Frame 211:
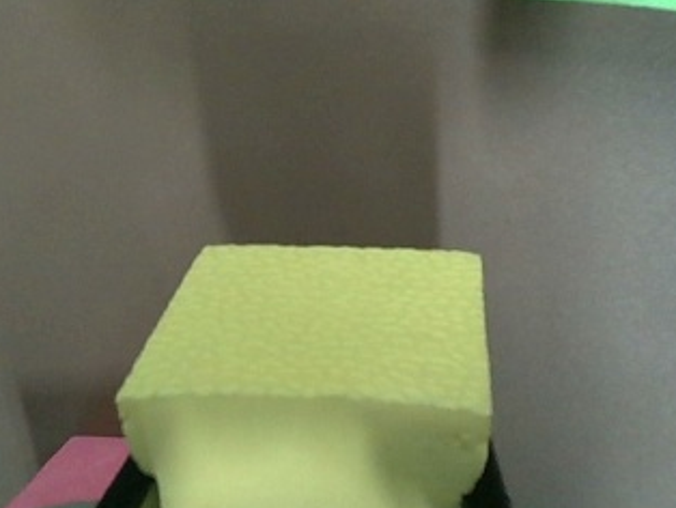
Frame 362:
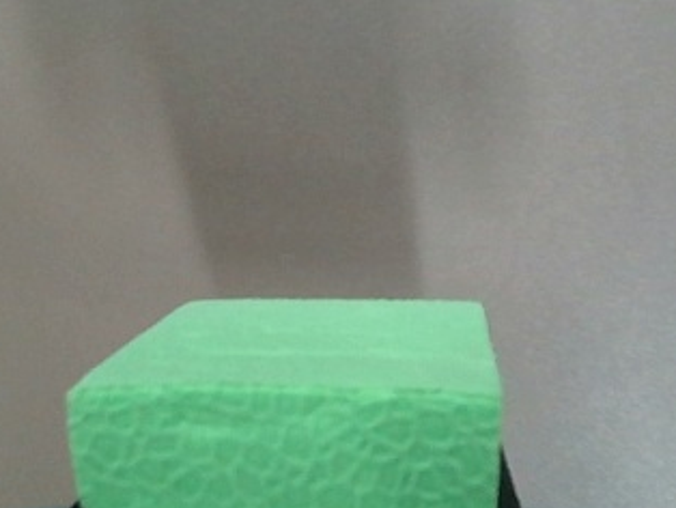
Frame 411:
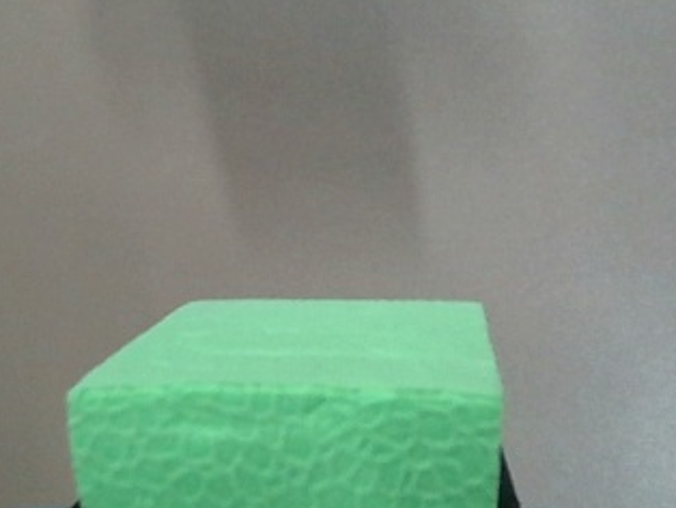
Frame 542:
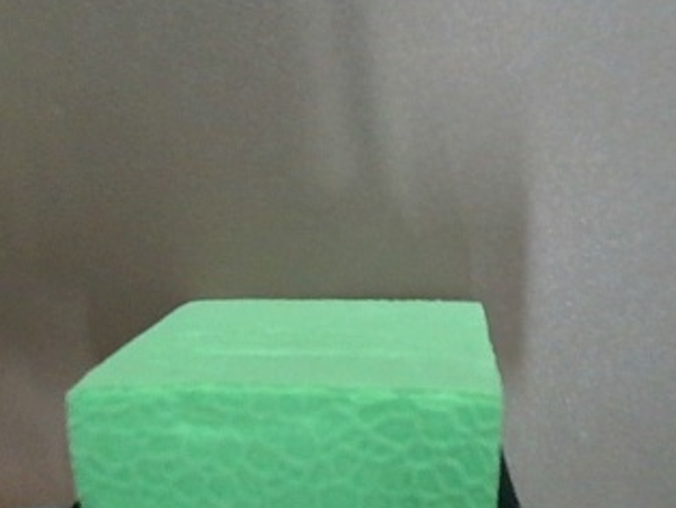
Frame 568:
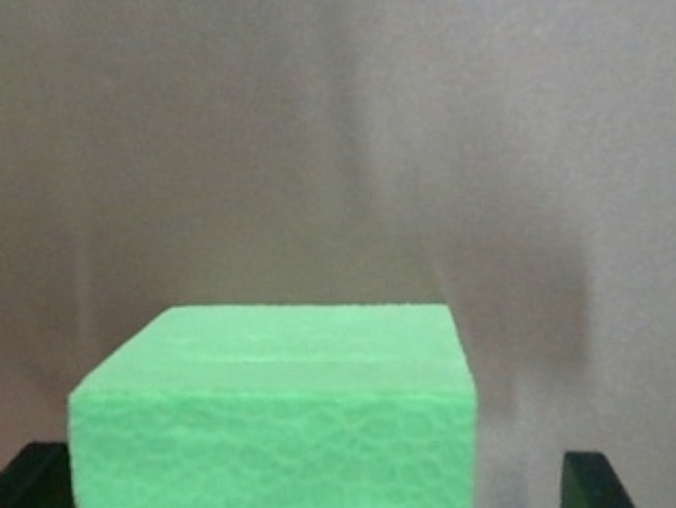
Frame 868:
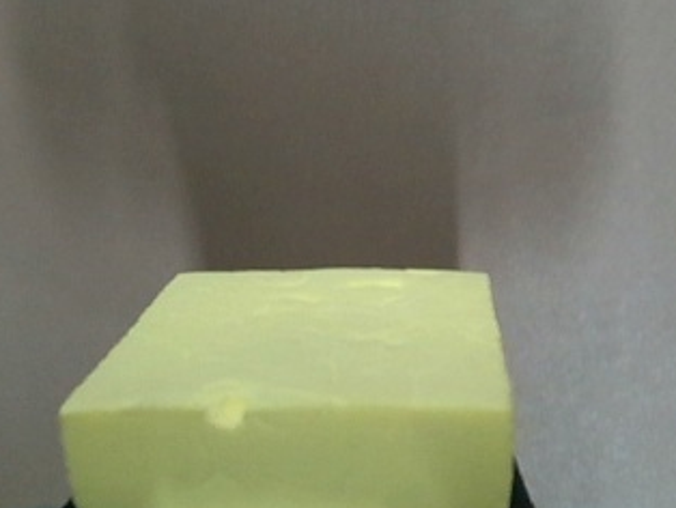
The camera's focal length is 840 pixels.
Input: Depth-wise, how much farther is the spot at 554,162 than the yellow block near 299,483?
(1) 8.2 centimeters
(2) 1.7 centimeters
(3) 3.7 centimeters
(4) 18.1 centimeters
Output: (1) 8.2 centimeters
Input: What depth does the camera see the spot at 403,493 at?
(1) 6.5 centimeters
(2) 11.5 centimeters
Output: (2) 11.5 centimeters
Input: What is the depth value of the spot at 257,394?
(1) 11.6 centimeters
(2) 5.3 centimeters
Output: (1) 11.6 centimeters
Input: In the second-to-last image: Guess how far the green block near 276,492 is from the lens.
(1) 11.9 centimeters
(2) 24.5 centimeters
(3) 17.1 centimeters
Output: (1) 11.9 centimeters
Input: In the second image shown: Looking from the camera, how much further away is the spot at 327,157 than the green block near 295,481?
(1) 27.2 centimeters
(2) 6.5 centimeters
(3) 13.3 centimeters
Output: (3) 13.3 centimeters
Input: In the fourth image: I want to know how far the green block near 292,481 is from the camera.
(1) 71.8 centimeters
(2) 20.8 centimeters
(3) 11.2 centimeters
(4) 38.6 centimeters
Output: (3) 11.2 centimeters
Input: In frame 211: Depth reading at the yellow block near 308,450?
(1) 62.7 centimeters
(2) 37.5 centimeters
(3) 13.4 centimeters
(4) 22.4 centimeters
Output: (3) 13.4 centimeters
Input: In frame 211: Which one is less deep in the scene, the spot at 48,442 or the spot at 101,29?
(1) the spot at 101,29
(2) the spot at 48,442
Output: (1) the spot at 101,29
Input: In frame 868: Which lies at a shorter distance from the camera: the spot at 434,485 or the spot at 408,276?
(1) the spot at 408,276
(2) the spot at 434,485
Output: (2) the spot at 434,485
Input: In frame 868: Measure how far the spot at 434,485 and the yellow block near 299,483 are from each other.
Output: 1.8 centimeters
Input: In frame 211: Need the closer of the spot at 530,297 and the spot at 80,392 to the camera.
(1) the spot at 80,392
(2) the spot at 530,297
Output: (2) the spot at 530,297
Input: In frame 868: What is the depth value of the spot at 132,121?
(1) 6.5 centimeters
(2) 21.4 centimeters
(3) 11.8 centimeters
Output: (2) 21.4 centimeters
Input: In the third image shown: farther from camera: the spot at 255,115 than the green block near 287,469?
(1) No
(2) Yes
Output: (2) Yes
